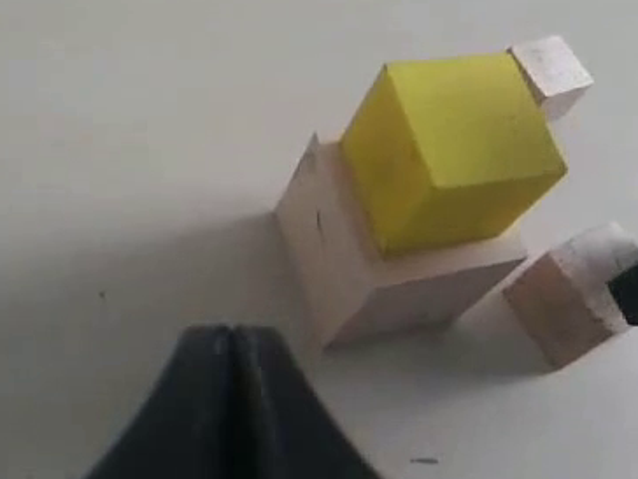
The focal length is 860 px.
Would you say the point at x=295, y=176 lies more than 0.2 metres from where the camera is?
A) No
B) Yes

B

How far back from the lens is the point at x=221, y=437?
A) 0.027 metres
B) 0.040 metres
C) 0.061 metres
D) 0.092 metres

D

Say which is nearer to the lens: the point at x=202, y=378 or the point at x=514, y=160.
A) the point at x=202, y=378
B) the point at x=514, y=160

A

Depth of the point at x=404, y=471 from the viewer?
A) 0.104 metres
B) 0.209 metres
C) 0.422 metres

C

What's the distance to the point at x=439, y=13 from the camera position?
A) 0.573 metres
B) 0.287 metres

A

